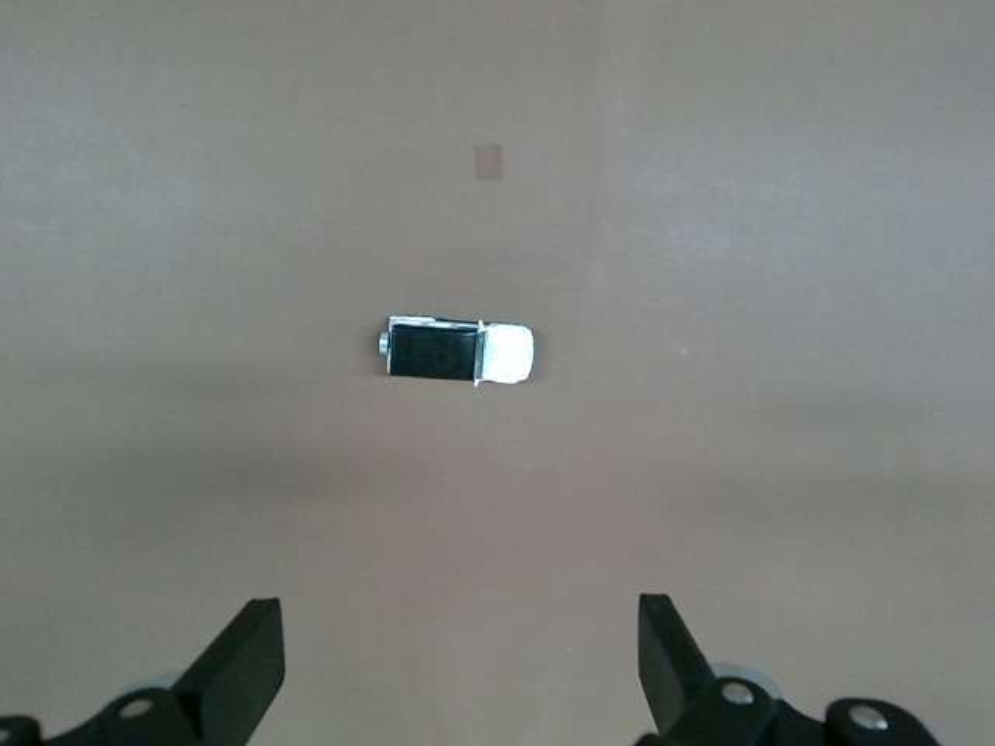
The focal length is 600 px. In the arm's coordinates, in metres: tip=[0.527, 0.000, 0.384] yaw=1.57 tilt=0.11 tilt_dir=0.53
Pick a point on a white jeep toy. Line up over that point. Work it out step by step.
White jeep toy: at (462, 350)
Spot straight below the gripper: (467, 380)
Error right in the image ≈ -0.003 m
Error up in the image ≈ 0.025 m
Image right, in the arm's axes = (cos(yaw), sin(yaw)) = (cos(1.57), sin(1.57)) = (0.001, 1.000)
Image up, in the arm's axes = (-sin(yaw), cos(yaw)) = (-1.000, 0.001)
Move = error right × image right + error up × image up = -0.003 × (0.001, 1.000) + 0.025 × (-1.000, 0.001) = (-0.025, -0.003) m
Target = tip + move = (0.527, 0.000) + (-0.025, -0.003) = (0.502, -0.003) m
Length of the move = √((-0.025)² + (-0.003)²) = 0.025 m
Already lined up (within 0.02 m)? 0.025 ≥ 0.02, so no
